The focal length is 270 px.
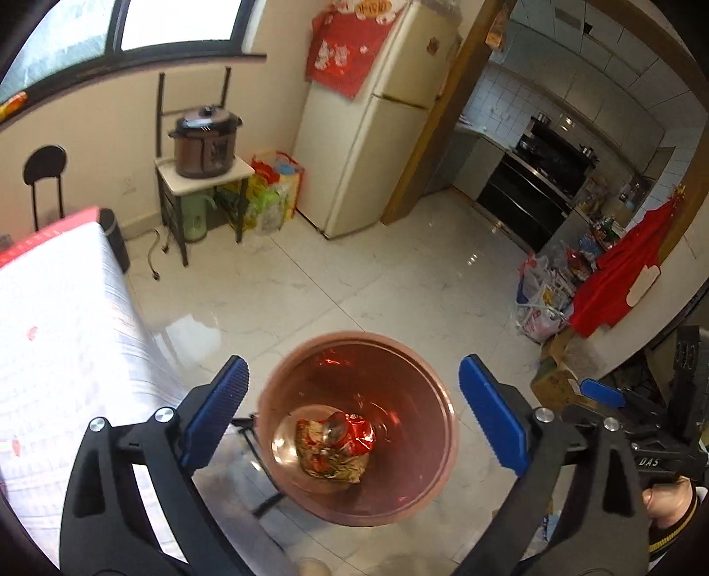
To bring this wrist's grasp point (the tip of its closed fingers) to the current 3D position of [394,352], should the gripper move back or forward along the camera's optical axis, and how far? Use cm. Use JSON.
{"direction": "forward", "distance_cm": 24.8}

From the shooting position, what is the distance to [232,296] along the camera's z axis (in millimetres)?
1130

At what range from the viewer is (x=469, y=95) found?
1.301m

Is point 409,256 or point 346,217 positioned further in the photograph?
point 409,256

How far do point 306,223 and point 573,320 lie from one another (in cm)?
172.7

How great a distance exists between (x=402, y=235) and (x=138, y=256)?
5.434ft

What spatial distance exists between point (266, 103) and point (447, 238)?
1626mm

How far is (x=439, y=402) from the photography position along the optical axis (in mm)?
345

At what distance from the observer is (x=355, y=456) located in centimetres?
42.0

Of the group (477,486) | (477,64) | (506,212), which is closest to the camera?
(477,486)

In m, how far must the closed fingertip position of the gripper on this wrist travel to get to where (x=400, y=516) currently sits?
0.242

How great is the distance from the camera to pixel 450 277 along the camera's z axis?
1.738 meters

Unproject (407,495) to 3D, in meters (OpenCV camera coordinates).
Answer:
(0.069, 0.276, 0.272)

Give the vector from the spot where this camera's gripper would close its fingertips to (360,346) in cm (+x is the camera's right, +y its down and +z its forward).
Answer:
(0.8, 5.2, 24.1)

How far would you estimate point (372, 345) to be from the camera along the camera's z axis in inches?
14.74

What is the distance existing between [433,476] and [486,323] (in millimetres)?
1480

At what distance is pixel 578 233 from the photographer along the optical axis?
1.968 m

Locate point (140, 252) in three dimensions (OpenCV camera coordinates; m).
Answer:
(-1.100, -0.162, 1.078)

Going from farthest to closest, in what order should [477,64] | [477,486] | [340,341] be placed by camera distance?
[477,64]
[477,486]
[340,341]

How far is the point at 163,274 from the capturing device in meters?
1.061

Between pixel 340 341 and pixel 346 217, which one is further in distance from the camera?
pixel 346 217

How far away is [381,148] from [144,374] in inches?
53.41

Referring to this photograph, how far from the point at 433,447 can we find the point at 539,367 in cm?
162.5

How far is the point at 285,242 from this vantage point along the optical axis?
1458mm

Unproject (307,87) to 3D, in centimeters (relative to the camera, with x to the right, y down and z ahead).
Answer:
(-27.9, -116.3, 129.5)

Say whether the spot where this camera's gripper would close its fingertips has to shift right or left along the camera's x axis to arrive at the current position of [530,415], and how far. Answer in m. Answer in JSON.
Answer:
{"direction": "right", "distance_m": 0.056}

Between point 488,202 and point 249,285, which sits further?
point 488,202
